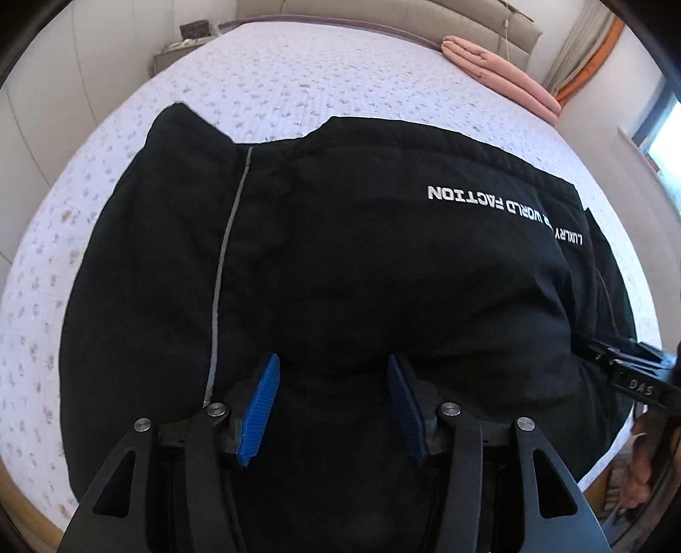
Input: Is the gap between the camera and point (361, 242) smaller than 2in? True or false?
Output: false
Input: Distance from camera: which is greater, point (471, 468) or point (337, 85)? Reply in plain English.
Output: I'd go with point (337, 85).
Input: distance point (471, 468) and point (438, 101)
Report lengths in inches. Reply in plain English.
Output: They're about 31.2in apart.
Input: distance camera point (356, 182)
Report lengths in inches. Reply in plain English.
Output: The depth is 5.4in.
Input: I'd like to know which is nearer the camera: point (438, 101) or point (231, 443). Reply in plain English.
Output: Point (231, 443) is closer.
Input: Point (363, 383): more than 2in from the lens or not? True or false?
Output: true
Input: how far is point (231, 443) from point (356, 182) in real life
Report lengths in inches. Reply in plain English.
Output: approx 5.3in
